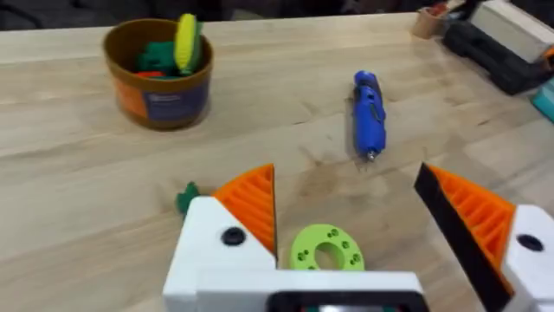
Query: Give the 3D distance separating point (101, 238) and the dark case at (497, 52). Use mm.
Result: Straight line: 927 millimeters.
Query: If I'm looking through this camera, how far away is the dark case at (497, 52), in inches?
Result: Maybe 31 inches.
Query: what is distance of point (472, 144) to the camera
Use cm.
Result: About 60 centimeters from the camera.
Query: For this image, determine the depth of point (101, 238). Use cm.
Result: Roughly 35 centimeters from the viewpoint.
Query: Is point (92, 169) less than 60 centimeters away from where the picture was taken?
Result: yep
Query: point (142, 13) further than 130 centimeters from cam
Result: yep
